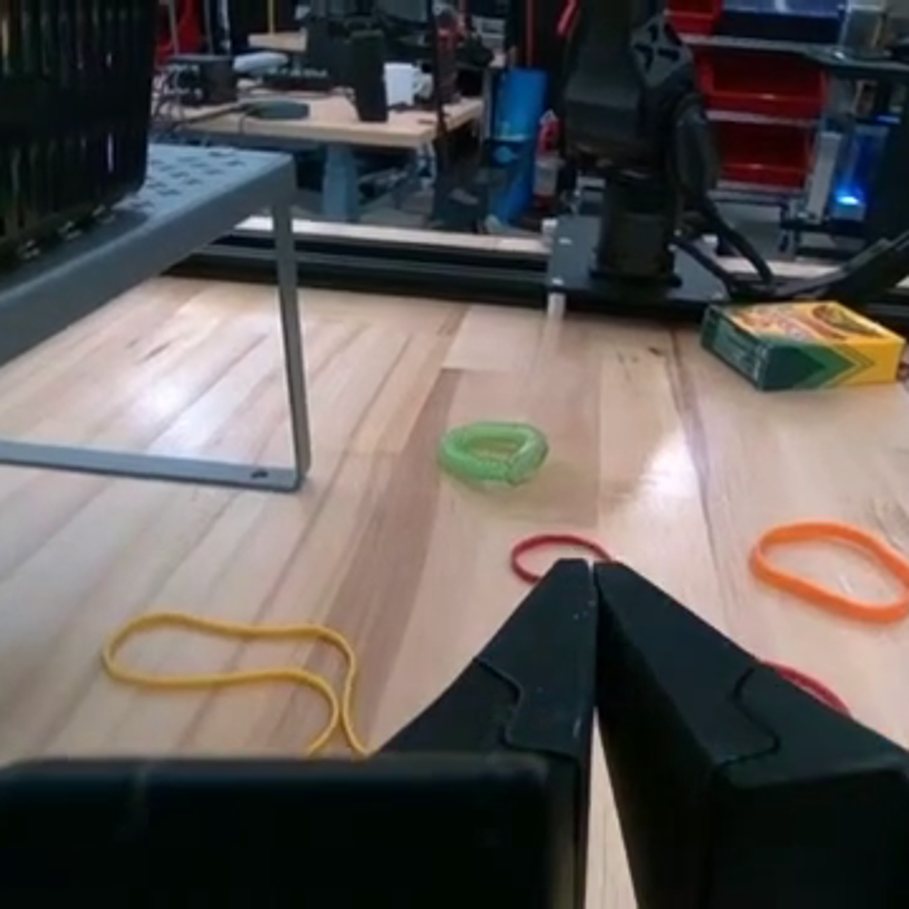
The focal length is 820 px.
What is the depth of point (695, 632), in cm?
8.2
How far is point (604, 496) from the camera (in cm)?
36.4
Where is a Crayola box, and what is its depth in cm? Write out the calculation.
Position in the image: (801, 344)
Endpoints: (711, 349), (902, 341)
Span in pixels = sqrt((902 - 711)^2 + (349 - 341)^2) = 191 px
Real span ≈ 11.2 cm
Distance = focal length * real span / span in pixels = 820 * 11.2 / 191 = 48.1 cm
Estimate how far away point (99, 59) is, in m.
0.181
